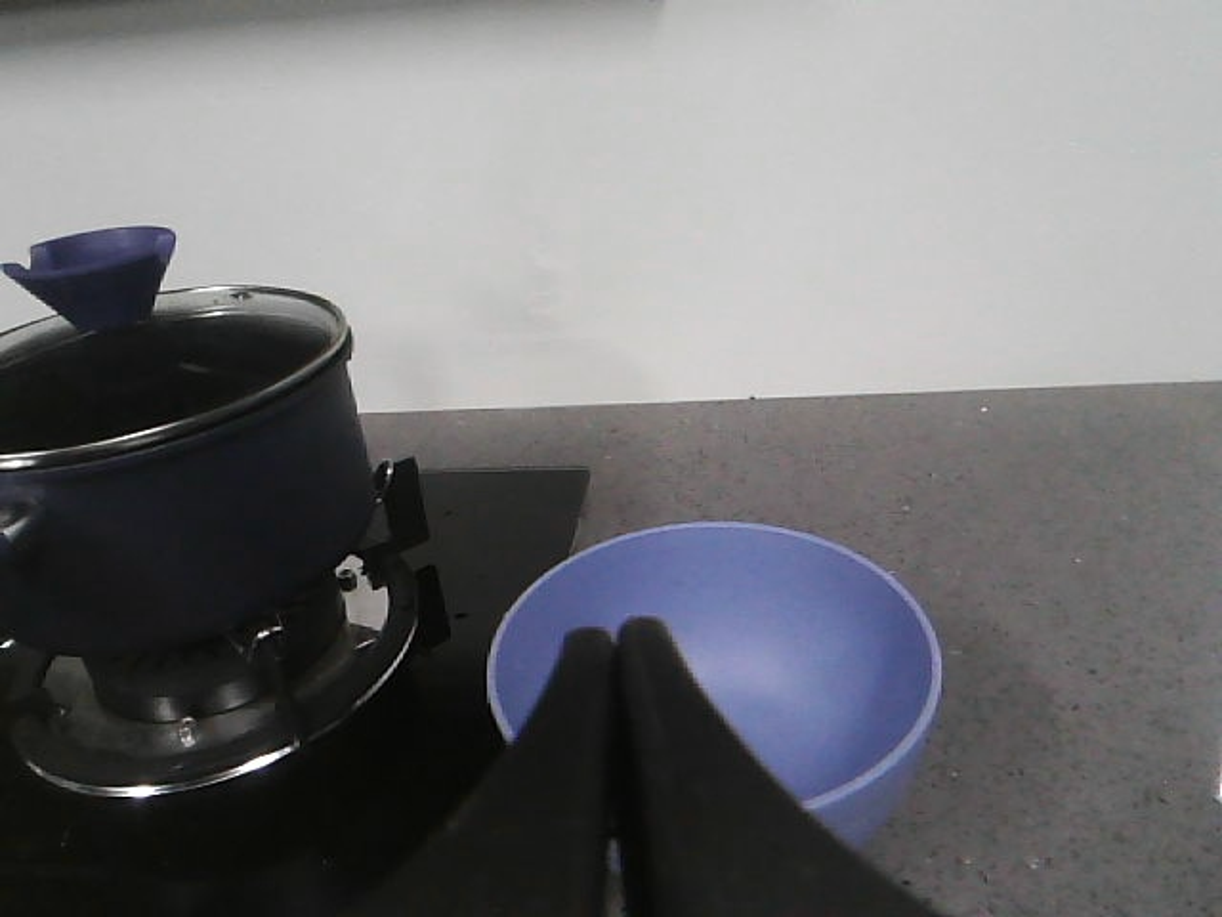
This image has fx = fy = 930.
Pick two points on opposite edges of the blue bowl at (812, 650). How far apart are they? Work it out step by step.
Physical span ~ 15.1 cm
Edges: (524, 595), (932, 721)
Apparent span = sqrt((932 - 524)**2 + (721 - 595)**2) = 427 px
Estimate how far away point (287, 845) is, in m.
0.341
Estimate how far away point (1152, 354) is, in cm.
63.1
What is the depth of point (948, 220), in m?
0.597
